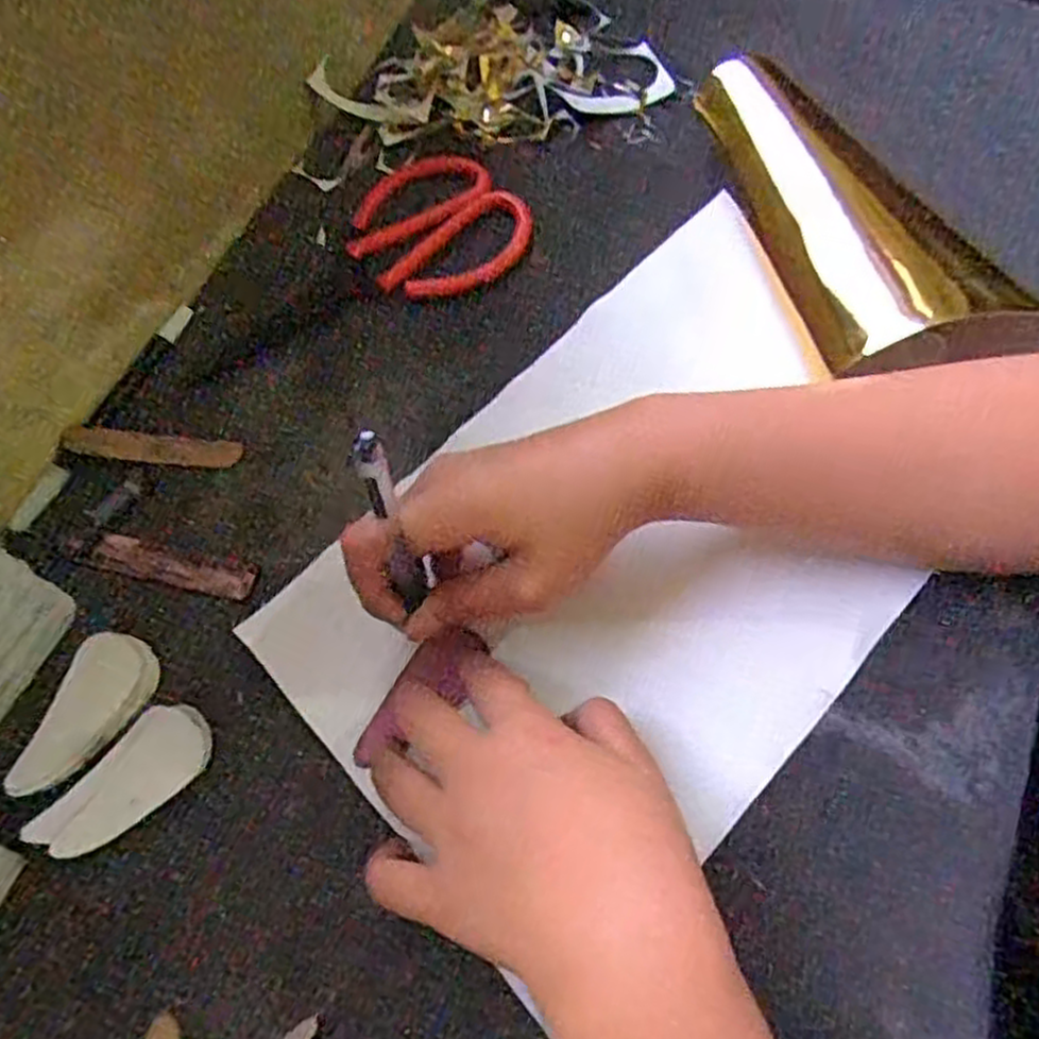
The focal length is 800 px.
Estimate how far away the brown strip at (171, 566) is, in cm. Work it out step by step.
Opposite edges: (68, 540), (251, 591)
True size: about 9.1 cm
Size in pixels = sqrt((251 - 68)^2 + (591 - 540)^2) = 190 px
Depth = focal length * true size / size in pixels = 800 * 9.1 / 190 = 38.3 cm
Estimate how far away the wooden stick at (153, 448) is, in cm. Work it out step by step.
Opposite edges: (62, 438), (242, 457)
True size: about 9.2 cm
Size in pixels = sqrt((242 - 62)^2 + (457 - 438)^2) = 181 px
Depth = focal length * true size / size in pixels = 800 * 9.2 / 181 = 40.7 cm
